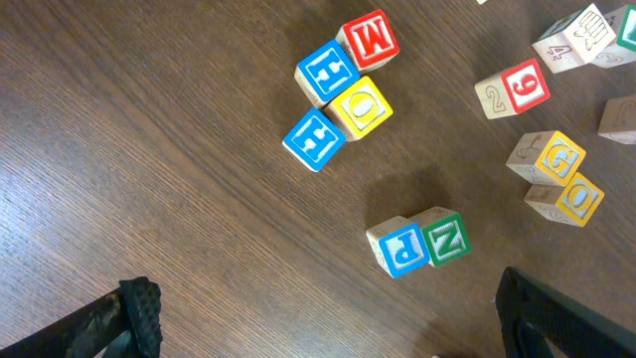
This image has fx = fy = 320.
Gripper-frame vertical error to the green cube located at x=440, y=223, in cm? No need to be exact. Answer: down: 5 cm
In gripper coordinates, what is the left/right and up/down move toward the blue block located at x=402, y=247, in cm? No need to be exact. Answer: right: 6 cm, then down: 6 cm
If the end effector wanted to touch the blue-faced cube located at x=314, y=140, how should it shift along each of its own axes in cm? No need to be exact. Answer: left: 0 cm, then up: 0 cm, then forward: 12 cm
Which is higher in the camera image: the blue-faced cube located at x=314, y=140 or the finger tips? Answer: the blue-faced cube located at x=314, y=140
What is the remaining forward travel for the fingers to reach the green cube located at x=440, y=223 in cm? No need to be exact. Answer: roughly 11 cm
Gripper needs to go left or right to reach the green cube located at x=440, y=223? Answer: right
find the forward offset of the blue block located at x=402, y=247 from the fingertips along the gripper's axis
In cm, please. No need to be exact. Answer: roughly 10 cm
